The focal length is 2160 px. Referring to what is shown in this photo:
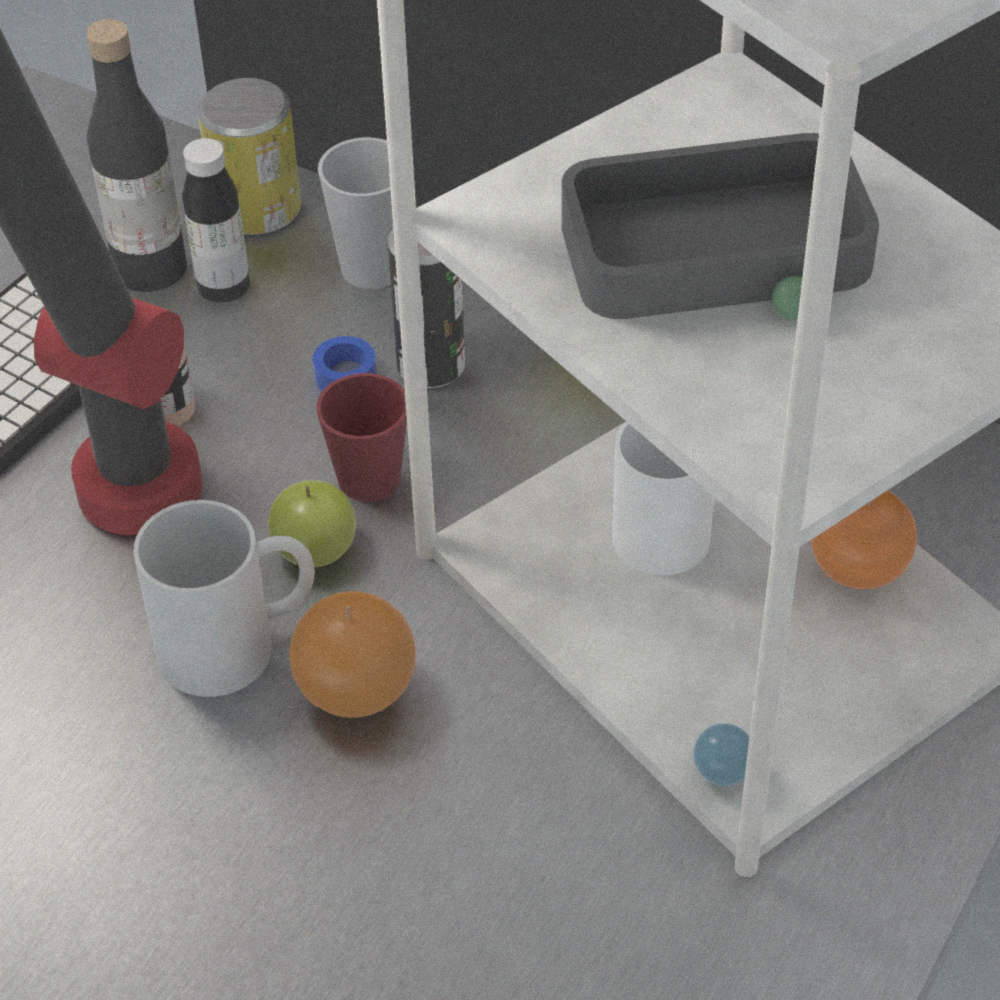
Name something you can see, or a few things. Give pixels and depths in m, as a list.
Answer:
- can (255,149): 1.711 m
- mug (217,617): 1.403 m

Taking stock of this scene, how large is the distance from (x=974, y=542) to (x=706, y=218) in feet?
1.248

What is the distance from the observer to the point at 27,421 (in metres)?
1.618

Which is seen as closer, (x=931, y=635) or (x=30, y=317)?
(x=931, y=635)

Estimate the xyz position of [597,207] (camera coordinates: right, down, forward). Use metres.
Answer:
(0.059, -0.178, 1.309)

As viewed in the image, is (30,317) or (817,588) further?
(30,317)

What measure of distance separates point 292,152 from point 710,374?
641 mm

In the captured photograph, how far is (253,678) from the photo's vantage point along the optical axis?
1468mm

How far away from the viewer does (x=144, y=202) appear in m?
1.670

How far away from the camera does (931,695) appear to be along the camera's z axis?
1435mm

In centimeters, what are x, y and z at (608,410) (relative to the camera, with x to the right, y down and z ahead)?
(8.2, -6.8, 163.8)

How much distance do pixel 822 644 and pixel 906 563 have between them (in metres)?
0.080

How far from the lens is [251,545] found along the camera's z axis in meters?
1.405

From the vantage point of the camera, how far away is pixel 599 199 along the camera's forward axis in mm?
1307

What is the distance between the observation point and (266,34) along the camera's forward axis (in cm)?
214.0

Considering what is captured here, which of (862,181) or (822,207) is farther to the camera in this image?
(862,181)

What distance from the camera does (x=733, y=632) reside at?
147.4 centimetres

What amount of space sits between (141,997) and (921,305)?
0.624 meters
